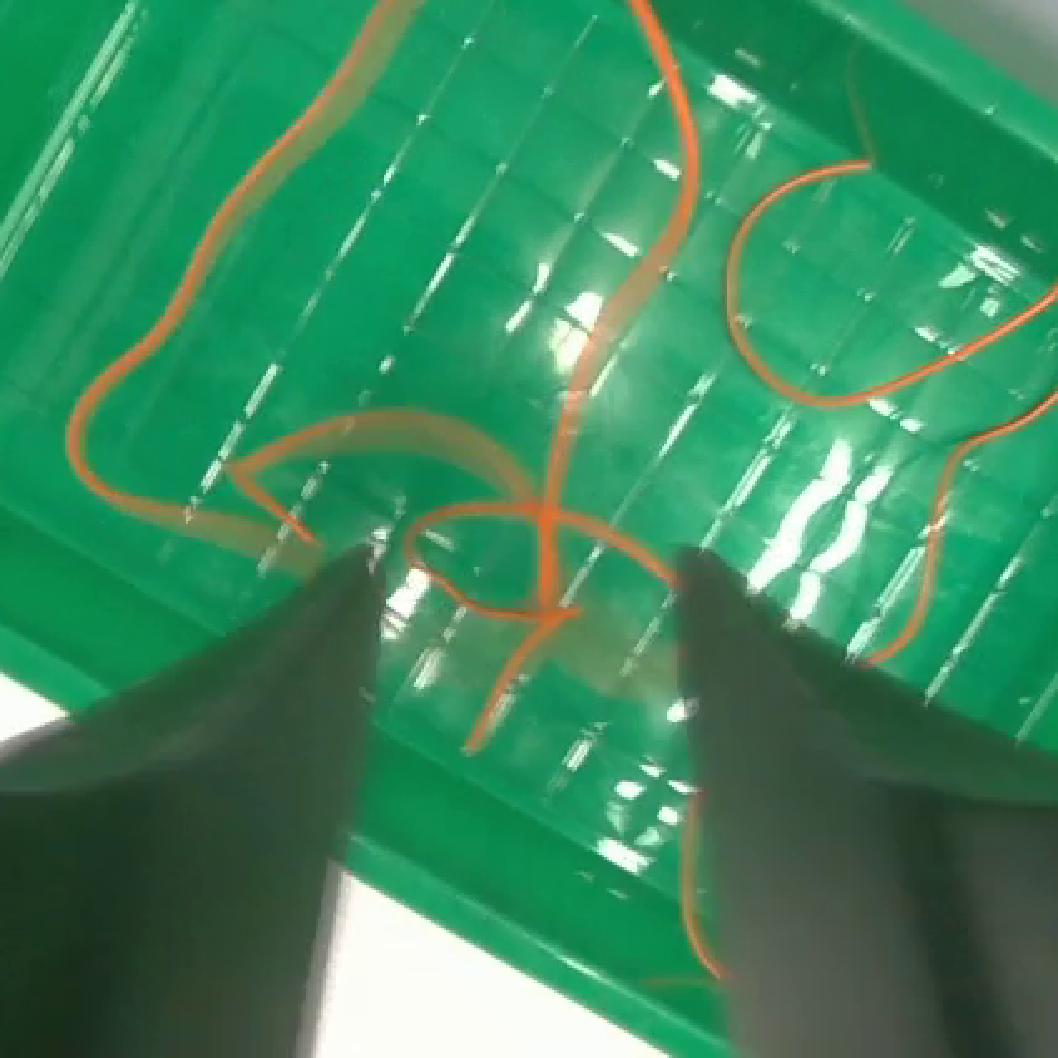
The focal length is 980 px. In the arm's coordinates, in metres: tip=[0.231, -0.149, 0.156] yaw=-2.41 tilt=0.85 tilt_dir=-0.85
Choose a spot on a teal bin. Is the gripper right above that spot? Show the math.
Teal bin: at (116, 28)
Where the gripper would land: (526, 508)
Error right in the picture ≈ -0.120 m
Error up in the picture ≈ 0.143 m
Picture right, in the arm's axes = (cos(yaw), sin(yaw)) = (cos(-2.41), sin(-2.41)) = (-0.744, -0.668)
Picture up, in the arm's axes = (-sin(yaw), cos(yaw)) = (0.668, -0.744)
Move = error right × picture right + error up × picture up = -0.120 × (-0.744, -0.668) + 0.143 × (0.668, -0.744) = (0.185, -0.026) m
Target = tip + move = (0.231, -0.149) + (0.185, -0.026) = (0.416, -0.175) m
Length of the move = √(0.185² + (-0.026)²) = 0.187 m
Lined up (within 0.02 m)? 0.187 ≥ 0.02, so no
